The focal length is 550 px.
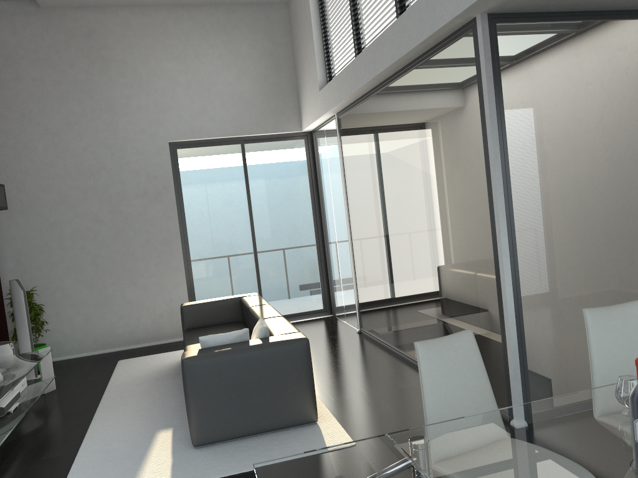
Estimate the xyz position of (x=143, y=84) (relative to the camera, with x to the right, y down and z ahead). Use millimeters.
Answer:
(-2325, -2044, 7326)

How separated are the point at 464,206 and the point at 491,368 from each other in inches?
46.1

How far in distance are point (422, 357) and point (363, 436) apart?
1.64 metres

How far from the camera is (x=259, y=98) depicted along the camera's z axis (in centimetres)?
771

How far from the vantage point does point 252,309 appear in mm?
5514

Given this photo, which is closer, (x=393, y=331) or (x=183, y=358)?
(x=183, y=358)

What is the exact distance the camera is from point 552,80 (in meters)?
3.64

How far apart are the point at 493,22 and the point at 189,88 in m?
4.93

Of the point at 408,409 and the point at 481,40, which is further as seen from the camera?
the point at 408,409

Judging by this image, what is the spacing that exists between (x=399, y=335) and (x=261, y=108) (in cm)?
388

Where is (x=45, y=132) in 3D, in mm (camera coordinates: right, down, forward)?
(-3487, -1364, 7052)

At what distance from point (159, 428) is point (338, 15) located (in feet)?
15.3

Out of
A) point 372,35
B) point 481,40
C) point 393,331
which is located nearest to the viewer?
point 481,40

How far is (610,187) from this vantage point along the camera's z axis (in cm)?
378

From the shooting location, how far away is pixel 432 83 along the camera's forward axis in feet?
13.9

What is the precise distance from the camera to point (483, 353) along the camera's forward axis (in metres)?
3.98

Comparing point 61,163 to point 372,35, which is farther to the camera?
point 61,163

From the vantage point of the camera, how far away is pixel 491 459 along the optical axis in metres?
1.76

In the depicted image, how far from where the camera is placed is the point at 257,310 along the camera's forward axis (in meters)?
5.38

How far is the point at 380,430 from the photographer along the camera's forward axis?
386 cm

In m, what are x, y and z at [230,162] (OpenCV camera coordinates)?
(-1.23, -1.08, 7.73)

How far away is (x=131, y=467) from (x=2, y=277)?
4407mm

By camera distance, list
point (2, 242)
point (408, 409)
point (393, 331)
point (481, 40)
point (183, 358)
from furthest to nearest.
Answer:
point (2, 242) > point (393, 331) > point (408, 409) > point (183, 358) > point (481, 40)
